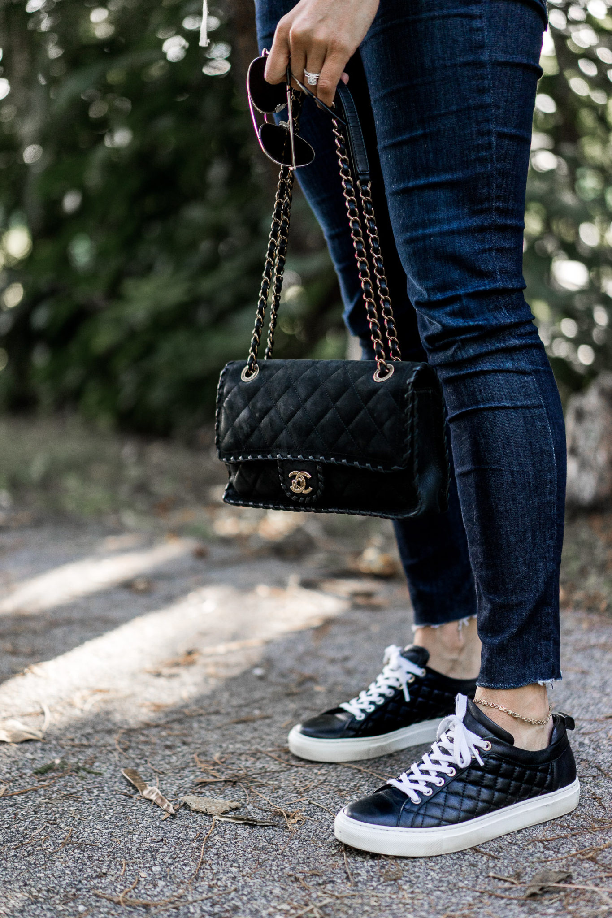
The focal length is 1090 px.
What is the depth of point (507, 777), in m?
1.105
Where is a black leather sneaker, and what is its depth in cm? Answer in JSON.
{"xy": [465, 790], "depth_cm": 110.1}
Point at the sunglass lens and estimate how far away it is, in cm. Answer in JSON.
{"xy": [264, 89], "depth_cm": 121.1}
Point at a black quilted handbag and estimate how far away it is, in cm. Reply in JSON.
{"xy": [333, 399], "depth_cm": 117.3}
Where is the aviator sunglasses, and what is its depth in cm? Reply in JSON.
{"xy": [272, 105], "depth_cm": 122.7}
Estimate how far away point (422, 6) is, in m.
1.081
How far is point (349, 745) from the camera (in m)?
1.267
